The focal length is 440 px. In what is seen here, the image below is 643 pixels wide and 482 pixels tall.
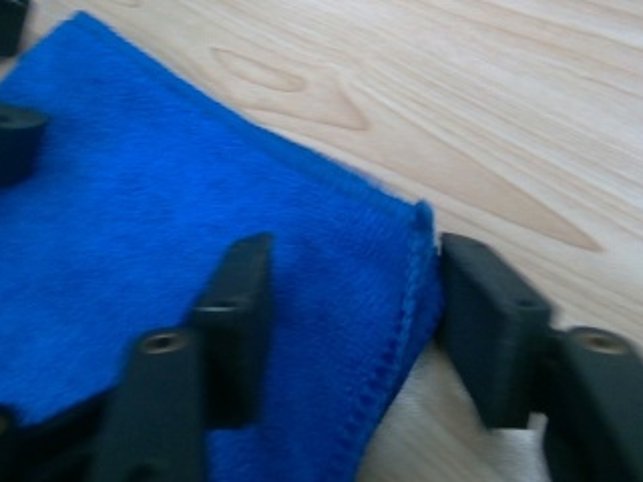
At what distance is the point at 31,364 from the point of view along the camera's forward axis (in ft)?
0.29

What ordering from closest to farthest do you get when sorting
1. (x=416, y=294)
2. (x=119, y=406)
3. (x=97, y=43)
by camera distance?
(x=119, y=406) → (x=416, y=294) → (x=97, y=43)

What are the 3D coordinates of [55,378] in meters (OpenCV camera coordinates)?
(-0.053, 0.027, 0.086)

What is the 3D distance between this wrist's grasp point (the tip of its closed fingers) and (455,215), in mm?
33

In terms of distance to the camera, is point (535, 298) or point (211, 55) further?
point (211, 55)

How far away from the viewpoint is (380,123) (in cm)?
13.3

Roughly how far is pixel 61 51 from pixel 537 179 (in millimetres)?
135

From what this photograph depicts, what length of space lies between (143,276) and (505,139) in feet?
0.35

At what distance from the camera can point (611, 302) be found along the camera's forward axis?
0.11m

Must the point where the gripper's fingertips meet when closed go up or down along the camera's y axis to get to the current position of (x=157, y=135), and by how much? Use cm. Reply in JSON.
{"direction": "up", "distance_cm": 3.3}

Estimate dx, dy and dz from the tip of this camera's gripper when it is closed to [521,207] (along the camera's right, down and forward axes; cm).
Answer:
(4.7, -1.6, 0.8)

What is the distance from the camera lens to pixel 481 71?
0.14 m

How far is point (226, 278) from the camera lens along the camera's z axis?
76 mm

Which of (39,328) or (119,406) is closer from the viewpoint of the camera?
(119,406)

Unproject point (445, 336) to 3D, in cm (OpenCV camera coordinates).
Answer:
(2.6, 2.0, 9.1)

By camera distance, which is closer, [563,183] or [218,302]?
[218,302]

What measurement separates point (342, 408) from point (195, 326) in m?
0.03

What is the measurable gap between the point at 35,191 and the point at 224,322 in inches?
2.73

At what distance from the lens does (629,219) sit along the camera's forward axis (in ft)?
0.39

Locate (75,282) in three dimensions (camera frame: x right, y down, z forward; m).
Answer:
(-0.053, 0.009, 0.094)

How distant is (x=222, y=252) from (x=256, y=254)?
0.01 metres

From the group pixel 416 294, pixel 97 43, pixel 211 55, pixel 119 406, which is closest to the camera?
pixel 119 406

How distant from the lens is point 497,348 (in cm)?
7.0

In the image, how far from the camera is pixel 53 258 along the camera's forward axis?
9.6 cm

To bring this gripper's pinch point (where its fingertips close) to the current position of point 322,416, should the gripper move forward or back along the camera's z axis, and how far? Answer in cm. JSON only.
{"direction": "back", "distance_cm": 3.2}

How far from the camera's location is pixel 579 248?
0.380ft

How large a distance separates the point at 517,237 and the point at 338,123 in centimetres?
6.1
